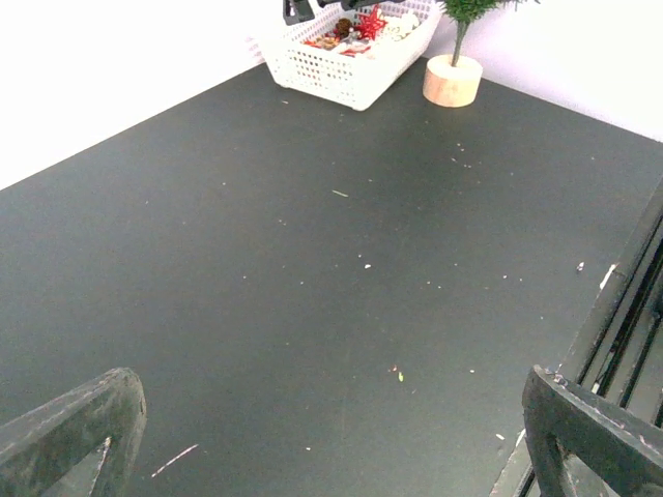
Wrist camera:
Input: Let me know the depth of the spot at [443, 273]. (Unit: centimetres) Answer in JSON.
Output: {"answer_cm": 47.5}
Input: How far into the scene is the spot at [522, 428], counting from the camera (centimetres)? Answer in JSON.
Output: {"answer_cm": 36.5}
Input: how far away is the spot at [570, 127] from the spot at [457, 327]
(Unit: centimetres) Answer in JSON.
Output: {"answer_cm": 45.5}
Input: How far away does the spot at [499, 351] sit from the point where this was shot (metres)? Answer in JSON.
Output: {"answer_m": 0.413}
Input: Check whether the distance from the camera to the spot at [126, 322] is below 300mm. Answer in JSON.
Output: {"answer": false}
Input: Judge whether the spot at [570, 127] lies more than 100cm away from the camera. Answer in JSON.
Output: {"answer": false}
